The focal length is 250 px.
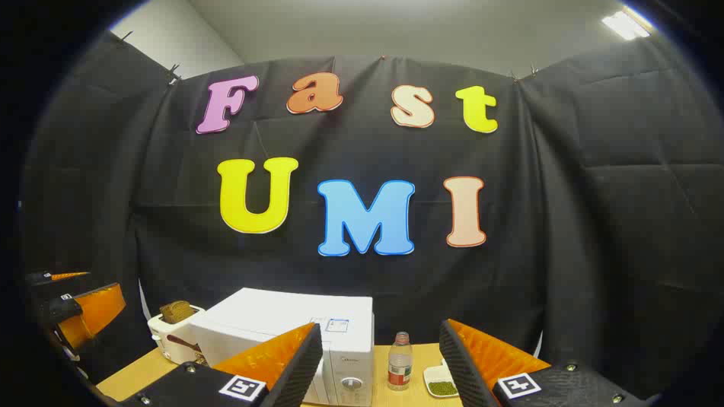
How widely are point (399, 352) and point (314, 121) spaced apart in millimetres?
916

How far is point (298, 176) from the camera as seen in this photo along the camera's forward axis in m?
0.871

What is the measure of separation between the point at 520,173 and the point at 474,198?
276 millimetres

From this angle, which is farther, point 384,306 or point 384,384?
point 384,306

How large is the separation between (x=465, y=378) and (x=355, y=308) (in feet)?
1.717

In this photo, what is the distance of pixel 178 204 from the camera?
0.799m

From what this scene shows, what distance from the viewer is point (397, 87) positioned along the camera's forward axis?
37.18 inches

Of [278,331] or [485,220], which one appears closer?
[278,331]

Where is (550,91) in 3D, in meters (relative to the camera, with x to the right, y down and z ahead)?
(0.857, -0.634, 0.773)

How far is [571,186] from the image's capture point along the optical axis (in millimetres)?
700

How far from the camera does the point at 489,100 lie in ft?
3.120

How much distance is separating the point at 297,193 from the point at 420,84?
2.465 feet

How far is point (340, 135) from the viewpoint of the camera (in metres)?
0.899

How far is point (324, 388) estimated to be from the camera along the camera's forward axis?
0.366 metres

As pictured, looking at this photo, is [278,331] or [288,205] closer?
[278,331]

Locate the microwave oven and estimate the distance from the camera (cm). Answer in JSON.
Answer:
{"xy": [350, 357], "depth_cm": 36.1}

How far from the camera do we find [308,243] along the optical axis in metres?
0.846

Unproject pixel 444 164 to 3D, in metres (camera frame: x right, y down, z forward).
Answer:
(0.316, -0.176, 0.901)
